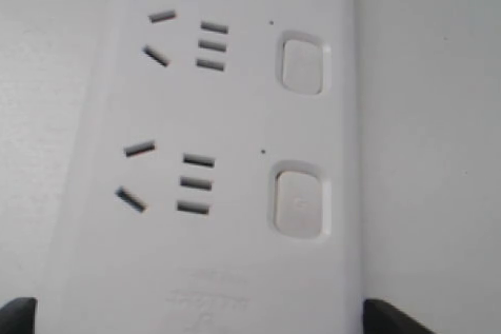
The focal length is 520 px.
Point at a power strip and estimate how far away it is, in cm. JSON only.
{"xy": [201, 297], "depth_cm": 9.8}
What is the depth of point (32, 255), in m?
0.130
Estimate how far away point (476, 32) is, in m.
0.185
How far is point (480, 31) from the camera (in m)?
0.186
